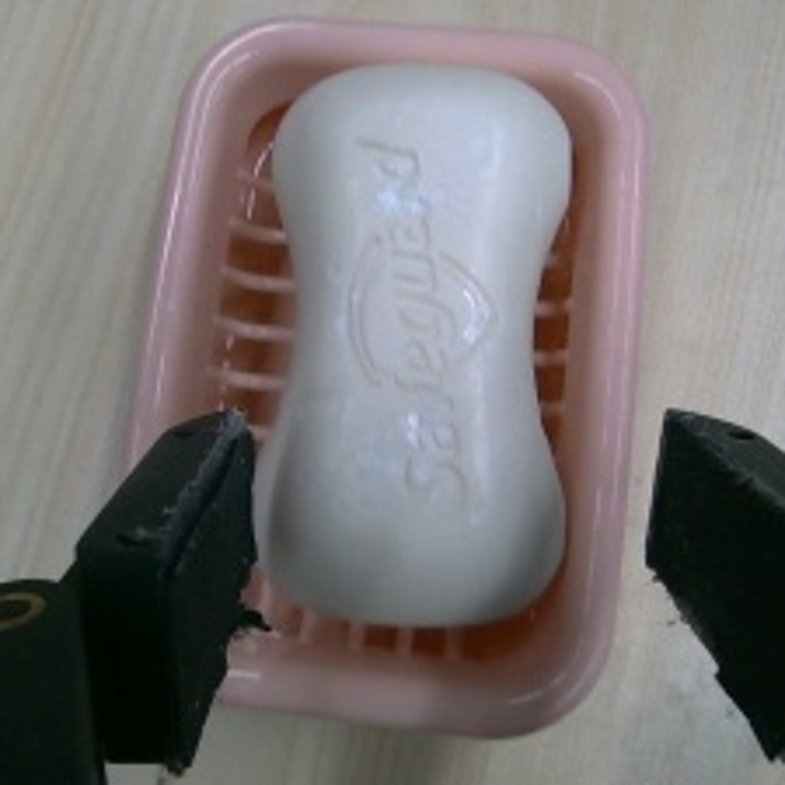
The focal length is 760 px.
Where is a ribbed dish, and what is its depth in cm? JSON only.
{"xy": [615, 350], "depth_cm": 12.8}
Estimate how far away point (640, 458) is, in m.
0.158
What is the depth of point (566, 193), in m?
0.127
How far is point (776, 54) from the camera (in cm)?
16.7
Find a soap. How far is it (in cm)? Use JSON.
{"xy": [416, 350], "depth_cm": 11.3}
